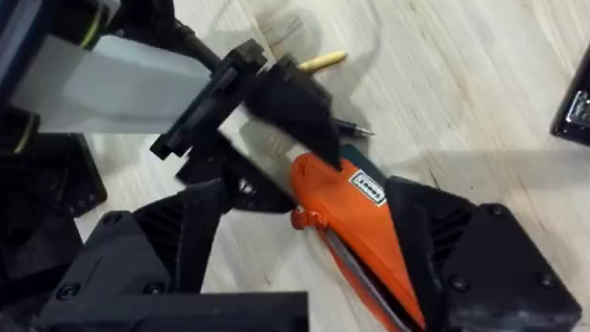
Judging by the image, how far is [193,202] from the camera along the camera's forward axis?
160 mm

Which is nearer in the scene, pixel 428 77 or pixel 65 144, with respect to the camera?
pixel 428 77

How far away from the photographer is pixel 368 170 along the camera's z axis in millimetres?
337

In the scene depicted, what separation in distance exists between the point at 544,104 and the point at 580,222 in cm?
10.7

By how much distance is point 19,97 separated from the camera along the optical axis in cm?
14.9

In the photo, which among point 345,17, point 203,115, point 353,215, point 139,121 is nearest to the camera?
point 139,121

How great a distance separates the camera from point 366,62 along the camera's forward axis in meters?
0.353

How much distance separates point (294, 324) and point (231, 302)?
0.018 metres

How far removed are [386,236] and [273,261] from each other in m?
0.159

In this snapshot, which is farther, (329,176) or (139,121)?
(329,176)

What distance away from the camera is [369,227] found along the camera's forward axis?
0.914 feet

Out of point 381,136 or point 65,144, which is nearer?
point 381,136

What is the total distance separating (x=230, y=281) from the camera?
414 millimetres

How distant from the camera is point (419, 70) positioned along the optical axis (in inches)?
13.25

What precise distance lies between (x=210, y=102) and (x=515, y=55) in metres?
0.270

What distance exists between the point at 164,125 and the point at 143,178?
0.777 feet

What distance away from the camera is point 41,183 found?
474 mm

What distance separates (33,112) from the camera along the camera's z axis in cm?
15.8

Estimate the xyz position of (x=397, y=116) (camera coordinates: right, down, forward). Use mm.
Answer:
(102, -49, 345)

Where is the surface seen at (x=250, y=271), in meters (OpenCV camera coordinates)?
(-0.050, 0.121, 0.405)

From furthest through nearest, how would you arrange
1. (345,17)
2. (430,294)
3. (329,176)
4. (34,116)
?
1. (345,17)
2. (329,176)
3. (34,116)
4. (430,294)

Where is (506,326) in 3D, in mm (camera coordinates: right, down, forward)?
(58, 44, 95)

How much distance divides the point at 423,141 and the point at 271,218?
181 millimetres
